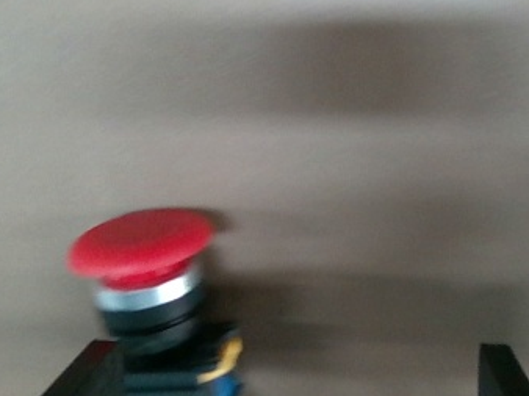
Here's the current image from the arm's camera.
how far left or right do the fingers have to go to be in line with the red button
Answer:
Left 0.044 m
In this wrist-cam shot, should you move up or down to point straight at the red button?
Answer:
Up
